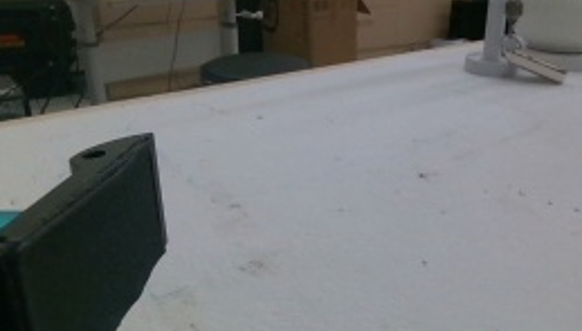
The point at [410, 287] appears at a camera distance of 20.7 cm.
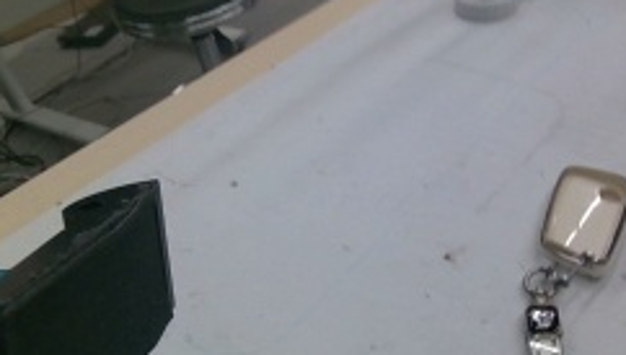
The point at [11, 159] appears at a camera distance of 166.5 cm.
